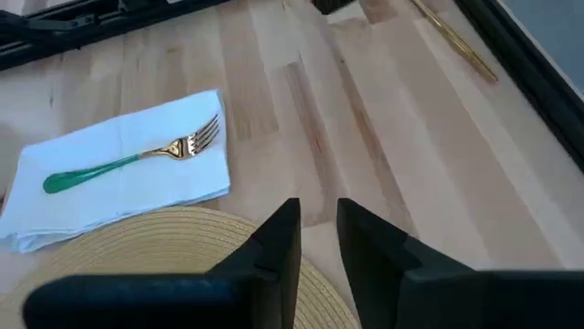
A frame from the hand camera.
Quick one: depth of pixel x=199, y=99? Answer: 299 millimeters.
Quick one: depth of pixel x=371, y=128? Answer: 280 millimeters.
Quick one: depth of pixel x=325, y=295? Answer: 223 millimeters.
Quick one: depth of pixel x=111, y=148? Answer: 301 millimeters.
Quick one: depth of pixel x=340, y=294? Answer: 222 millimeters.
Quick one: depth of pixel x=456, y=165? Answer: 253 millimeters.
